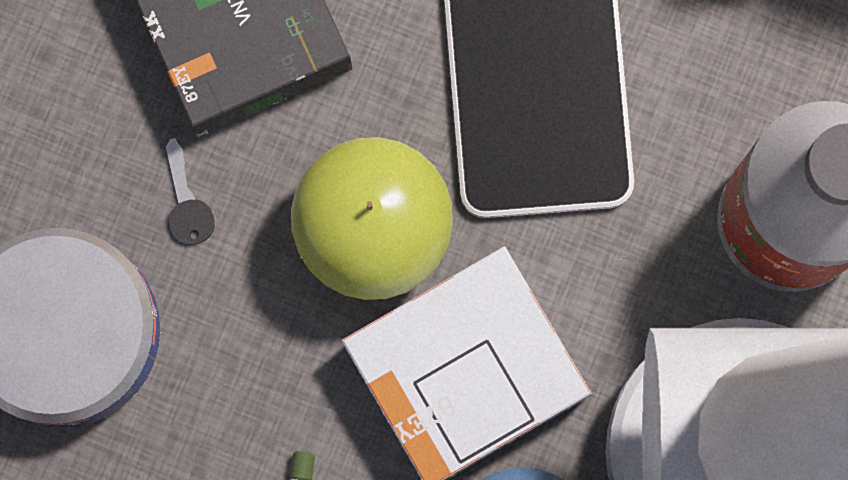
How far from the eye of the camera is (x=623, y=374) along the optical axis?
1.07 metres

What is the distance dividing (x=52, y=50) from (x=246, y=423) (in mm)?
190

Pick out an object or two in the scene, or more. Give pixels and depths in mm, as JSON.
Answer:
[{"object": "can", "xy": [72, 328], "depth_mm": 1043}, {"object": "key", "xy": [187, 205], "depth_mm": 1082}]

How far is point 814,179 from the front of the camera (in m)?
0.93

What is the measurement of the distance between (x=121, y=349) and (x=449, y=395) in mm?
142

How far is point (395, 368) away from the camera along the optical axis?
104.5 cm

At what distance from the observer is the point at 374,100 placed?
109.1cm

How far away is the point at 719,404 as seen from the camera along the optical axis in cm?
86.1

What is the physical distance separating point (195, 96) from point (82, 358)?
12.5 cm

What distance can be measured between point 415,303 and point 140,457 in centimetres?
14.1

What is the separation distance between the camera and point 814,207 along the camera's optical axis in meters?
0.95

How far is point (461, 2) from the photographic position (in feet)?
3.57

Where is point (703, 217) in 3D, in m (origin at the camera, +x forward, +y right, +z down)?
(1.083, 0.125, -0.010)

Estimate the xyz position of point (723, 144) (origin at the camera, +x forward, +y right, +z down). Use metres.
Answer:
(1.088, 0.134, -0.043)

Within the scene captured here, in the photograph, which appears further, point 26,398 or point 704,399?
point 26,398

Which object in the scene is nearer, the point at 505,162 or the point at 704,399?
the point at 704,399

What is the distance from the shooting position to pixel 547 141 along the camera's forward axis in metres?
1.08
